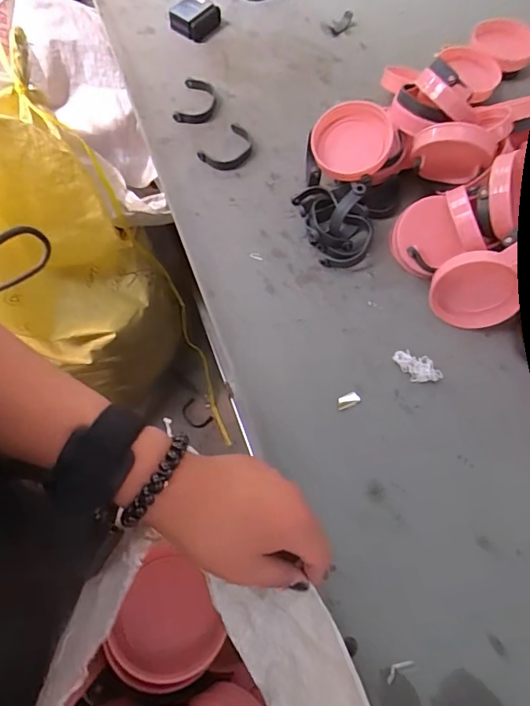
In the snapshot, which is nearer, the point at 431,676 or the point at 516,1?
the point at 431,676

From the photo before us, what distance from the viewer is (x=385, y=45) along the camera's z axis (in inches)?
28.63

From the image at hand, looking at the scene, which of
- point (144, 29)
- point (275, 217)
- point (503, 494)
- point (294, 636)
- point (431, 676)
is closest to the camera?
point (294, 636)

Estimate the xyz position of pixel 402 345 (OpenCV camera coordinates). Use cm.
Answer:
(16.1, -0.9, 55.1)

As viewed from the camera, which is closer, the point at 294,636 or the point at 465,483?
the point at 294,636

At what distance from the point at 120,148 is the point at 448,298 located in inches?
27.39

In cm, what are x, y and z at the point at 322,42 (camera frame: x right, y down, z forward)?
(8.9, -48.4, 73.1)

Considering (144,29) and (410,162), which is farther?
(144,29)

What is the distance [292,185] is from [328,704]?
561mm

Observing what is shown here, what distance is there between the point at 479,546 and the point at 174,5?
0.889 meters

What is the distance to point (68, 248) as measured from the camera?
0.836 m

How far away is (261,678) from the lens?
309 mm

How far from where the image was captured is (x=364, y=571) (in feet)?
1.520

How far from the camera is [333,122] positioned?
23.33 inches

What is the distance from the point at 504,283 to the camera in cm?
51.4

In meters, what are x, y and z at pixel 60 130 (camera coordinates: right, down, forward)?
(-0.351, -0.382, 0.808)

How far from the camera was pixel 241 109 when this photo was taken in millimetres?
699

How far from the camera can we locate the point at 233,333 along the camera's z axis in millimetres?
559

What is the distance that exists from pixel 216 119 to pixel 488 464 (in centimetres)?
58.6

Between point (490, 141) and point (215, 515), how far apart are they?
521mm

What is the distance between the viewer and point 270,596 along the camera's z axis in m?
0.314

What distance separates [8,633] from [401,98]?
2.136ft

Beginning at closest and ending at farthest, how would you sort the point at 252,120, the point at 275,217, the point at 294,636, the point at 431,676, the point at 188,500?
the point at 188,500 < the point at 294,636 < the point at 431,676 < the point at 275,217 < the point at 252,120
